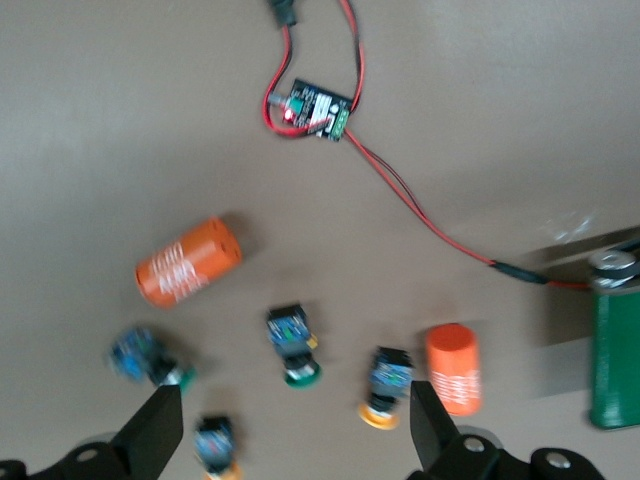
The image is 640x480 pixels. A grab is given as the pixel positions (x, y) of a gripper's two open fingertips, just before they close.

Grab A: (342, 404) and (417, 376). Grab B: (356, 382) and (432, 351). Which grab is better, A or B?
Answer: A

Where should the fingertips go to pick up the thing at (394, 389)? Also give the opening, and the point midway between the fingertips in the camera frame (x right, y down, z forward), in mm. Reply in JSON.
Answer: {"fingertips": [[357, 379], [407, 385]], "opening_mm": 55, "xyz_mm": [64, 148, 414]}

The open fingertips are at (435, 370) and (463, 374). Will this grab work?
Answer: No

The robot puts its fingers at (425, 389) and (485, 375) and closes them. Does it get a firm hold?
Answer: Yes

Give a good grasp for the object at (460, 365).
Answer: [[417, 369], [479, 359]]

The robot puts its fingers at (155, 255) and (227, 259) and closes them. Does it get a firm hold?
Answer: No

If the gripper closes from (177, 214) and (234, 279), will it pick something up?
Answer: Yes

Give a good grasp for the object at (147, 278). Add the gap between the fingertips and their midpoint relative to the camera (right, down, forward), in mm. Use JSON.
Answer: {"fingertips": [[168, 228], [213, 284]], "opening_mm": 64, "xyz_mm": [-118, 12, 346]}

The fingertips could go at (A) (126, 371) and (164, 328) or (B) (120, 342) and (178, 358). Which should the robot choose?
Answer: A

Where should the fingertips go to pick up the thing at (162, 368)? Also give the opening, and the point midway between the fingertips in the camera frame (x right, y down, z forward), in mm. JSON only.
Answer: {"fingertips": [[109, 344], [165, 335]], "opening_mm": 57, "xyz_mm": [-183, 94, 379]}

